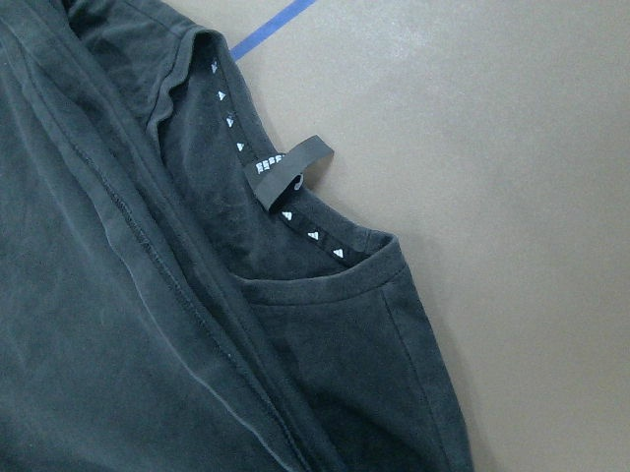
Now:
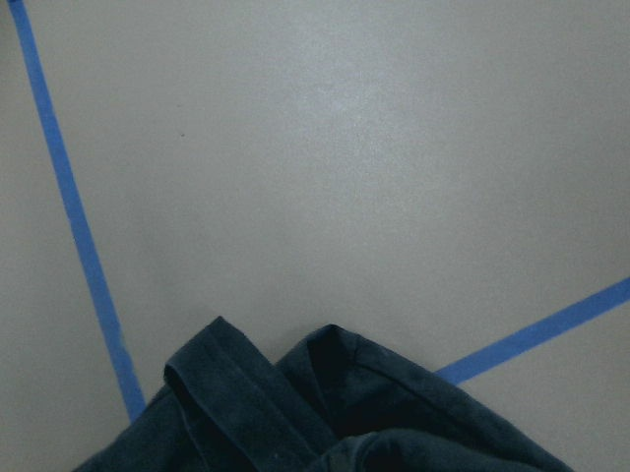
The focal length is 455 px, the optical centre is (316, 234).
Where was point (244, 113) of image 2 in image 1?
out of view
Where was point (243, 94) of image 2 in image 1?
out of view
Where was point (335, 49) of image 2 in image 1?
out of view
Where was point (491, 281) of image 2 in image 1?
out of view
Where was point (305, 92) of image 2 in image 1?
out of view
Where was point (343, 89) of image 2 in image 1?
out of view
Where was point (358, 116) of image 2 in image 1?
out of view
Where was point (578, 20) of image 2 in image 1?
out of view
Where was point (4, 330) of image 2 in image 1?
out of view
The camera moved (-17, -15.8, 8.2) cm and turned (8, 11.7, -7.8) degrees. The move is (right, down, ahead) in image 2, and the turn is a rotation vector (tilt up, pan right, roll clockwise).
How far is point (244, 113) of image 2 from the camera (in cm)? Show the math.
Same point in image 1: out of view, so can't triangulate
Depth by eye ≈ 27.6 cm
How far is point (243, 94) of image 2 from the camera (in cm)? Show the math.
Same point in image 1: out of view, so can't triangulate
Depth by eye ≈ 28.0 cm
